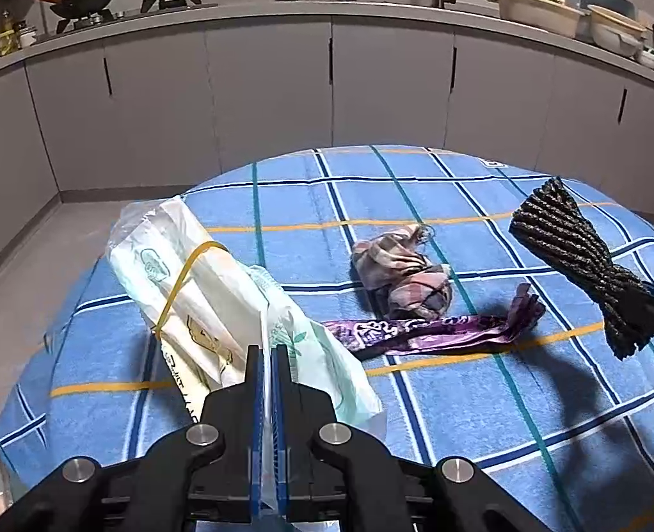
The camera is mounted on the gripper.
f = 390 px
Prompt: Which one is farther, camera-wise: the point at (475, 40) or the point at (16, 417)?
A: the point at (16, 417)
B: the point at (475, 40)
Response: B

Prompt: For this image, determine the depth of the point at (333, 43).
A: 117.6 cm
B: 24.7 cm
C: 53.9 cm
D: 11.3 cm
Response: A

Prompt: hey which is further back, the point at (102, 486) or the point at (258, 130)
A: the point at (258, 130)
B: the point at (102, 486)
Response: A

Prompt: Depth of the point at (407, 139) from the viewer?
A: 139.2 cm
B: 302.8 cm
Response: A

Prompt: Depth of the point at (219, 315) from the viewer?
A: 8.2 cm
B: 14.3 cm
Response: B

